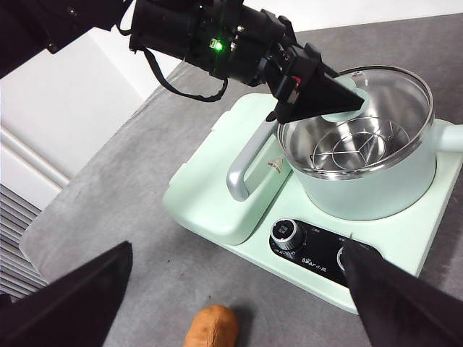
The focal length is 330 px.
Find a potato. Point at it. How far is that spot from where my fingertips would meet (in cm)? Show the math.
Where the fingertips would meet: at (239, 250), depth ≈ 12.3 cm
Potato: at (214, 328), depth ≈ 37.6 cm
Forward = object depth - fingertip depth = 37.6 - 12.3 = 25.3 cm
Right of the fingertips ≈ -2.7 cm
Down from the fingertips ≈ 15.0 cm
Distance = sqrt(forward^2 + right^2 + down^2) = sqrt(25.3^2 + (-2.7)^2 + 15.0^2) = 29.5 cm
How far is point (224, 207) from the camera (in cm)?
42.6
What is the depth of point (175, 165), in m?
0.696
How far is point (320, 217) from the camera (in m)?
0.392
